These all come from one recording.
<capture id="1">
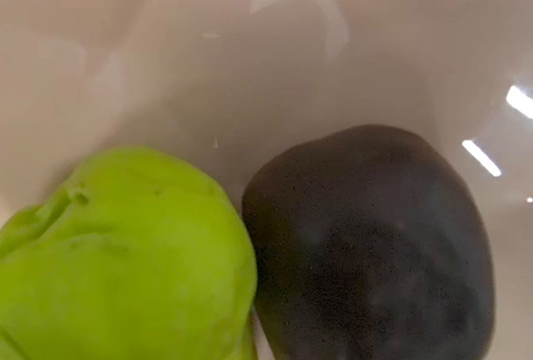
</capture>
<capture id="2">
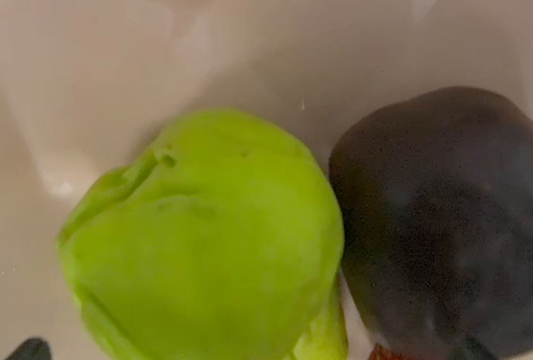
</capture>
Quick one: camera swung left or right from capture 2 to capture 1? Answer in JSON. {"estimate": "right"}
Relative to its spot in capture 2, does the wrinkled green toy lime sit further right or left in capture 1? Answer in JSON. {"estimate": "left"}
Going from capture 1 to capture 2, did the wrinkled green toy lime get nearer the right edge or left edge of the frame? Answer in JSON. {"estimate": "right edge"}
